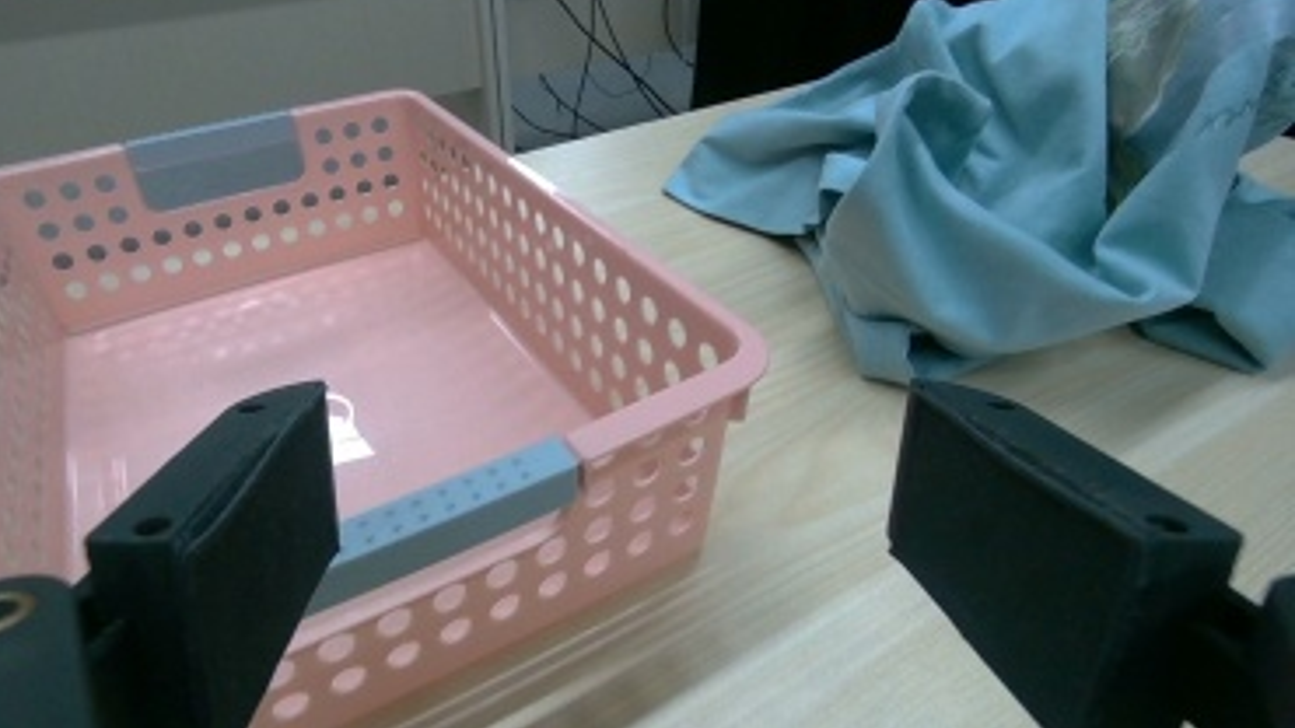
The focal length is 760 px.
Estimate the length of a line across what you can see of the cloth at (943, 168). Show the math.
Real size ≈ 27.6 cm
Edges: (673, 176), (1236, 160)
Size in the image = √((1236 - 673)² + (176 - 160)²) = 563 px
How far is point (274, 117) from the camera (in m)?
0.379
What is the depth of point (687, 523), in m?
0.238
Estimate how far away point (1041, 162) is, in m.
0.329
